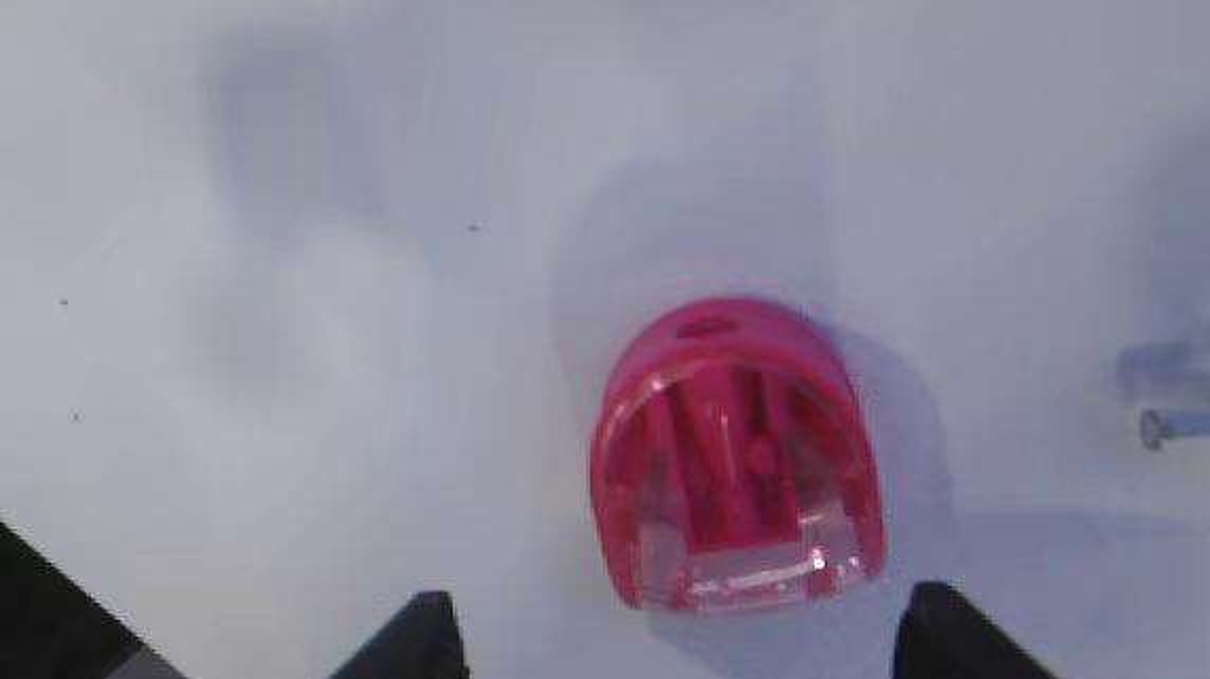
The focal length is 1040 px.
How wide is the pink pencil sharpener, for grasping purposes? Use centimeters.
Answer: Approximately 3.5 centimeters
